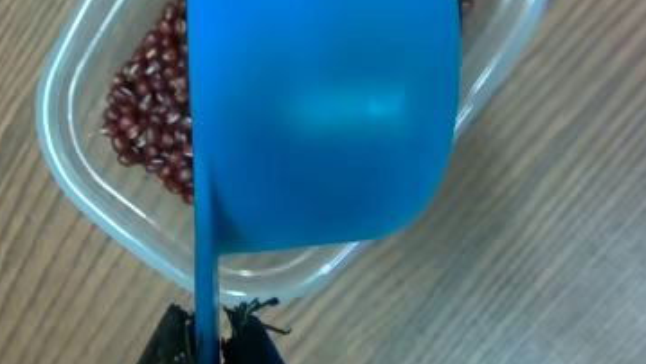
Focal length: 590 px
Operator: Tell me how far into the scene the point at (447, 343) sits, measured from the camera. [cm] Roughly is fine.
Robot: 27 cm.
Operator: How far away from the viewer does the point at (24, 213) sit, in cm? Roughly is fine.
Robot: 25 cm.
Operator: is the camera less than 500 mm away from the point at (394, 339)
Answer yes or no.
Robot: Yes.
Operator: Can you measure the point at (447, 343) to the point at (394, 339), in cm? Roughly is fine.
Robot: 2 cm.
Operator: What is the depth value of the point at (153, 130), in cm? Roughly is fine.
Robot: 21 cm.
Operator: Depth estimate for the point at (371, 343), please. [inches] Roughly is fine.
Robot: 11 in.
